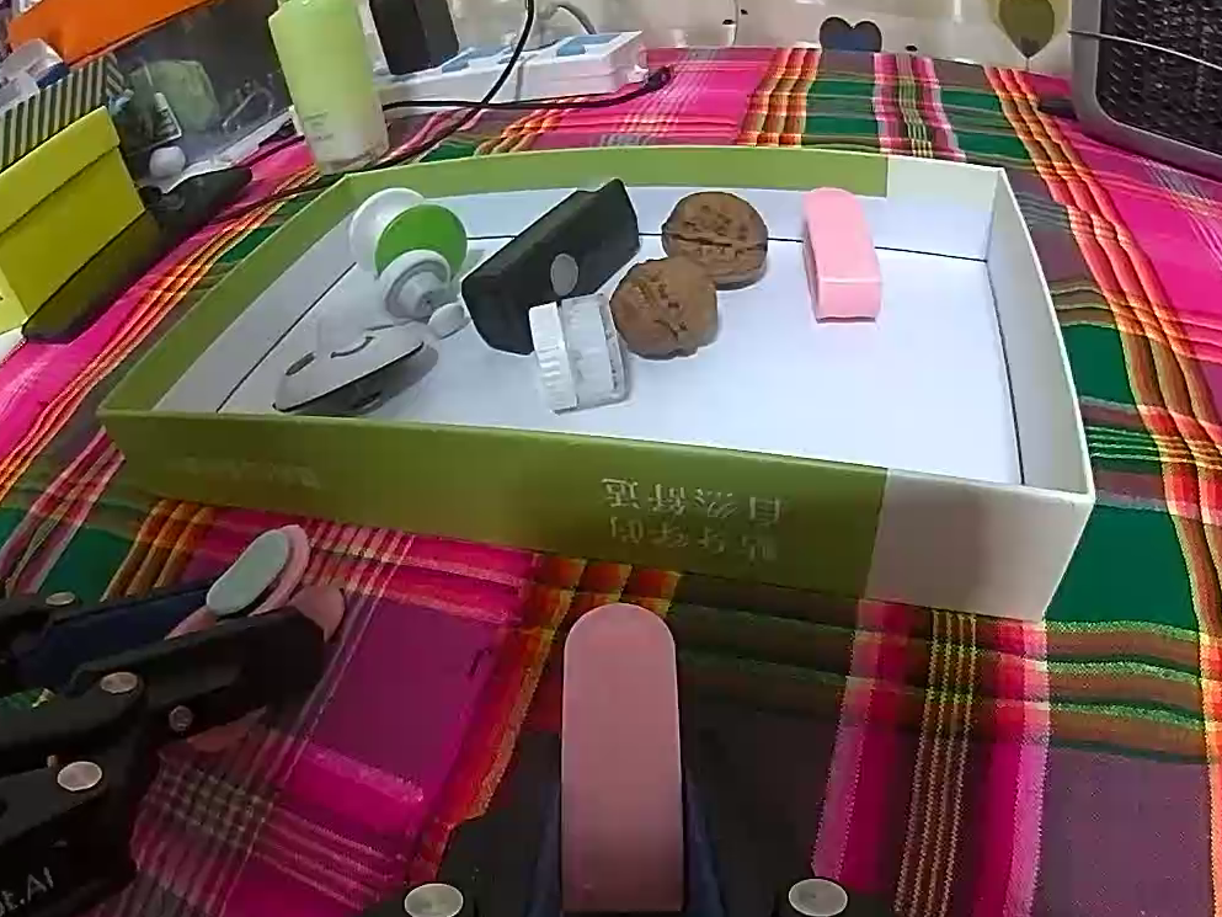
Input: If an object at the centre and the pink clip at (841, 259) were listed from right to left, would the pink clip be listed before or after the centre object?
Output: before
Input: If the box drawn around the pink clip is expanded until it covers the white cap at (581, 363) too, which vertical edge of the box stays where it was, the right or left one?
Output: right
